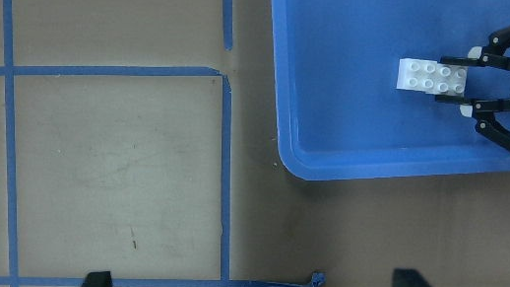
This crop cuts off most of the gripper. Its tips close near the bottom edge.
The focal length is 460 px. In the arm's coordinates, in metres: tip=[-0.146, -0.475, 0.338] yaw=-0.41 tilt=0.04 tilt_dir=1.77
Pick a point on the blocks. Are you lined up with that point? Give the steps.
Blocks: pixel (433, 75)
Spot straight below the gripper: (238, 141)
Offset right in the image ≈ 0.203 m
Offset up in the image ≈ 0.070 m
Image right, in the arm's axes = (cos(yaw), sin(yaw)) = (cos(-0.41), sin(-0.41)) = (0.917, -0.399)
Image up, in the arm's axes = (-sin(yaw), cos(yaw)) = (0.399, 0.917)
Move = offset right * image right + offset up * image up = 0.203 * (0.917, -0.399) + 0.070 * (0.399, 0.917) = (0.214, -0.017) m
Goal = tip + move = (-0.146, -0.475) + (0.214, -0.017) = (0.068, -0.492) m
Length of the move = sqrt(0.214^2 + (-0.017)^2) = 0.215 m
Lined up (within 0.02 m)? 0.215 >= 0.02, so no
